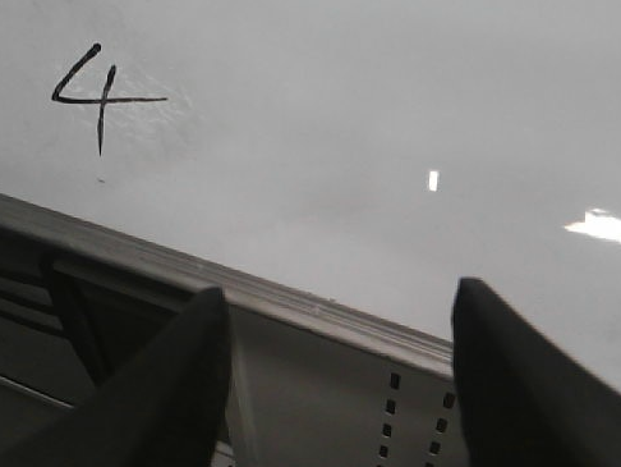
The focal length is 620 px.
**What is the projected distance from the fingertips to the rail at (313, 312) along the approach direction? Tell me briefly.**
The rail at (313, 312) is 194 mm ahead.

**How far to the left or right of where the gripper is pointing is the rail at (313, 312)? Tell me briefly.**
15 mm left, roughly.

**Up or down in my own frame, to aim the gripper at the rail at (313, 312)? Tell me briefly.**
Shift down.

